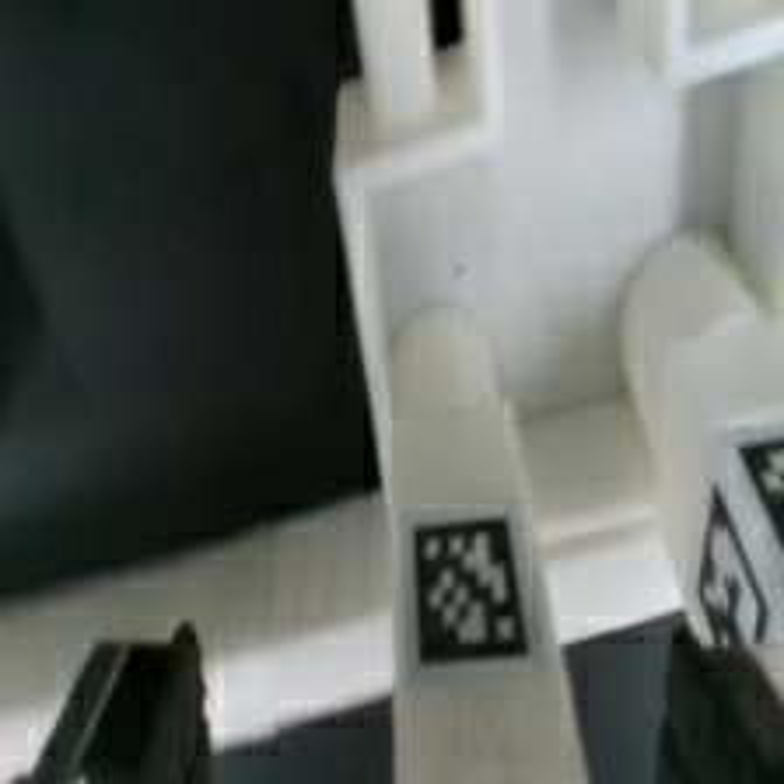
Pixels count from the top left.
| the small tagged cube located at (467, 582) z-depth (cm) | 11.5 |
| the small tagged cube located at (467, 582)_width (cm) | 2.4 |
